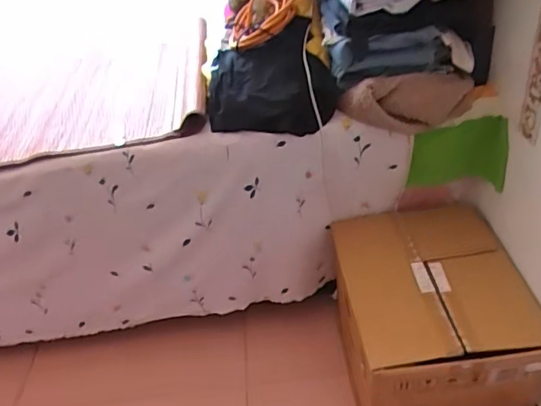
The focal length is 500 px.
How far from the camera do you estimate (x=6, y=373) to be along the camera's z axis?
4.428 feet

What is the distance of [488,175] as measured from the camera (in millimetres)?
1059

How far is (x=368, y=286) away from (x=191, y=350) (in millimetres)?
530

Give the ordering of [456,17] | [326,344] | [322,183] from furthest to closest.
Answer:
[326,344] > [322,183] > [456,17]

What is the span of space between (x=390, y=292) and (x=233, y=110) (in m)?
0.499

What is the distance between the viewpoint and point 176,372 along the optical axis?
128.3 cm

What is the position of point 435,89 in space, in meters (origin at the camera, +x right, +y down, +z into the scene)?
(0.316, -0.217, 0.960)

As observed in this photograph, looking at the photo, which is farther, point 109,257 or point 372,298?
point 109,257

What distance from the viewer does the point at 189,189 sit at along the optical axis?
110.2 cm

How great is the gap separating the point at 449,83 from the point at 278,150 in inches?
14.29

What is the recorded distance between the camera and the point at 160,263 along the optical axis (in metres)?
1.230

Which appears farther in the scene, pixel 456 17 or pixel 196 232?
pixel 196 232

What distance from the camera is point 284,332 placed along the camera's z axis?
130.7 centimetres

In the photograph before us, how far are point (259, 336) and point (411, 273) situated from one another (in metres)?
0.453

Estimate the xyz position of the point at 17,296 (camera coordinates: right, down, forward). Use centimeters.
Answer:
(-62.9, 23.3, 124.7)

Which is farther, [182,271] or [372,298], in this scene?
[182,271]

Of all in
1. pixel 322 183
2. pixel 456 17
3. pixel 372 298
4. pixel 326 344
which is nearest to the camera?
pixel 456 17

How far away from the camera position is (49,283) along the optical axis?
1.240 m

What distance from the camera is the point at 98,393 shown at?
1277mm

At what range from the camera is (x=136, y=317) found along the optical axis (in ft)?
4.386

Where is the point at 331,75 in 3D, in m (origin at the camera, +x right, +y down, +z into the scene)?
(0.127, -0.263, 1.035)

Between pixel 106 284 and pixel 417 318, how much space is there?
75.4 centimetres

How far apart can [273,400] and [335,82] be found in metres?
0.774
